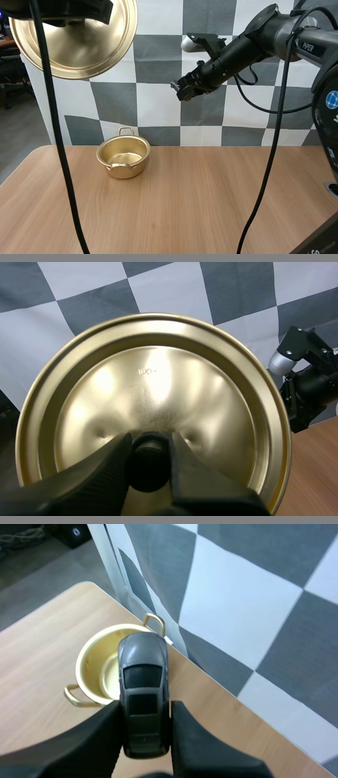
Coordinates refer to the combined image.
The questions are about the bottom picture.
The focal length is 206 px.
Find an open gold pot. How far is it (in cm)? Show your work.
Position in the image: (95, 667)
Edge pixels: (84, 707), (124, 623)
Size in the image = √((124 - 84)² + (707 - 623)²) = 93 px
True size ≈ 17.3 cm
Depth = focal length × true size / size in the image = 206 × 17.3 / 93 = 38.3 cm
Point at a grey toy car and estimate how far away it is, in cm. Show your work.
Position in the image: (142, 682)
Edge pixels: (142, 631), (145, 757)
Size in the image = √((145 - 142)² + (757 - 631)²) = 126 px
True size ≈ 6.7 cm
Depth = focal length × true size / size in the image = 206 × 6.7 / 126 = 11.0 cm
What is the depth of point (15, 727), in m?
0.399
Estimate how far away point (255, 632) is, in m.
0.285
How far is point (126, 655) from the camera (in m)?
0.108
